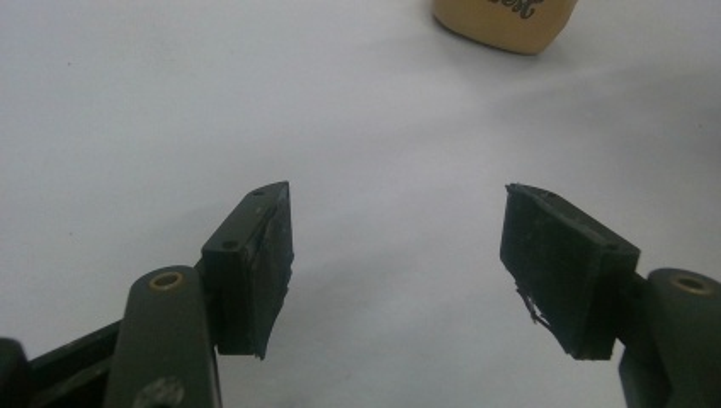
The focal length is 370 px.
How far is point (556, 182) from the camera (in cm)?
16.9
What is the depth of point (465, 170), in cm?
16.4
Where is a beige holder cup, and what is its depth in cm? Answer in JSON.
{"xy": [517, 26], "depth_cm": 20.2}
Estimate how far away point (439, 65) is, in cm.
20.5
